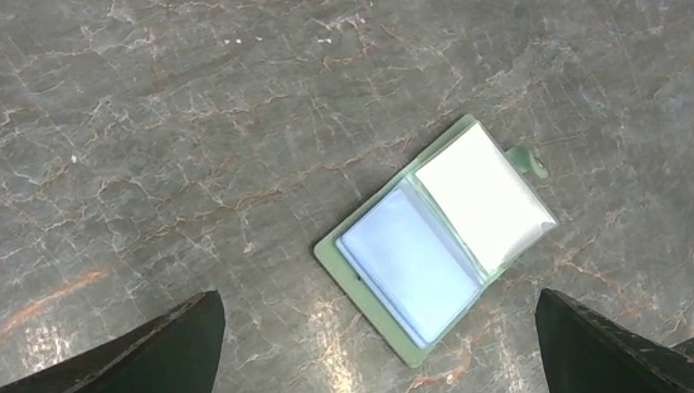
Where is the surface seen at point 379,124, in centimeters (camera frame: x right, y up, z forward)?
(2.3, 4.9, 38.0)

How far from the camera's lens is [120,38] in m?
0.33

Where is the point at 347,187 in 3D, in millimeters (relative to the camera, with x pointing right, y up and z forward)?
(1, 6, 363)

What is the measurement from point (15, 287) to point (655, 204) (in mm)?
472

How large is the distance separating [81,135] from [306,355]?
0.18 meters

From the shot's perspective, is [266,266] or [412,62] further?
[412,62]

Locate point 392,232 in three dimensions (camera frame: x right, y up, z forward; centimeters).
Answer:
(3.0, -2.4, 35.4)

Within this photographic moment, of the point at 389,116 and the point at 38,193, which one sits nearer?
the point at 38,193

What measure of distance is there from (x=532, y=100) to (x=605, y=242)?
0.427 ft

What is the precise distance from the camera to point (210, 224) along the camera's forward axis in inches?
12.97

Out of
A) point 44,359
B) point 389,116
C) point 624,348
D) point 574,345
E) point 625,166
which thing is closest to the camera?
point 624,348

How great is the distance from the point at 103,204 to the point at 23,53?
0.302ft

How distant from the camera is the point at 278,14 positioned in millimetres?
371

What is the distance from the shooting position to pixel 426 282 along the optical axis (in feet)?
1.17

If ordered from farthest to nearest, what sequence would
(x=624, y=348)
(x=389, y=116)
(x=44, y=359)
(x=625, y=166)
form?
(x=625, y=166), (x=389, y=116), (x=44, y=359), (x=624, y=348)

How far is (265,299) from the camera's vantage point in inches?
13.03

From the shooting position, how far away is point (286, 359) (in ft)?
1.08

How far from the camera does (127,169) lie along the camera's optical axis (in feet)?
1.05

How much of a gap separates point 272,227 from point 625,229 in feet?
0.97

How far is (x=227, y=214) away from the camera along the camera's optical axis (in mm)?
334

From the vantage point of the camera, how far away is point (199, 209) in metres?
0.33

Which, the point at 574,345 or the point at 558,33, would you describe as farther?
the point at 558,33

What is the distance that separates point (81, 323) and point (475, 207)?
0.25 metres
